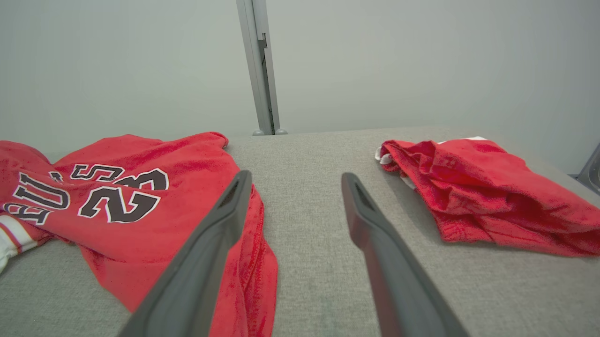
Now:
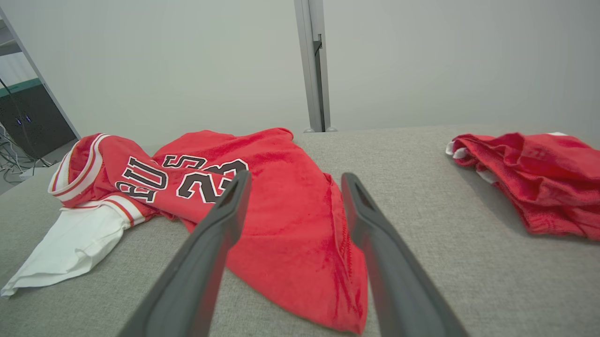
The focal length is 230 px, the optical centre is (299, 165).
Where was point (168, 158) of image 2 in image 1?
[78, 168]
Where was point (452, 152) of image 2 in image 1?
[379, 158]
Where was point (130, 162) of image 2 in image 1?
[22, 178]
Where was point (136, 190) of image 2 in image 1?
[26, 210]
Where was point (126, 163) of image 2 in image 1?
[17, 180]
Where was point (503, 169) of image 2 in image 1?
[419, 176]
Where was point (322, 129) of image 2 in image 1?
[272, 131]
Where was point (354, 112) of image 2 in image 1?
[302, 114]
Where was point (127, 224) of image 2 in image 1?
[13, 251]
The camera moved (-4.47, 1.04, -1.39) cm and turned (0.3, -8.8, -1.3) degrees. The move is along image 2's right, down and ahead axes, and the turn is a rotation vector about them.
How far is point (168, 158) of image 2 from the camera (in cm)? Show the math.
Match in image 1: (78, 168)
Lens distortion: too large to triangulate
Depth by eye: about 34.3 cm
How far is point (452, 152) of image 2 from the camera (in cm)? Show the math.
Match in image 1: (379, 158)
Lens distortion: small
Corrected for the turn = (379, 158) rotated by (-0.3, 8.8, 1.3) degrees = (421, 161)
Parallax in x = 421 - 452 = -31 px
Pixels from centre = 421 - 299 = 122 px
Depth = (focal length * move right - pixels from centre * move ahead) / parallax = (230 * (-4.47) - 122 * (-1.39)) / (-31) = (-1028.1 - (-169.58)) / (-31) = -858.52 / (-31) = 27.7 cm
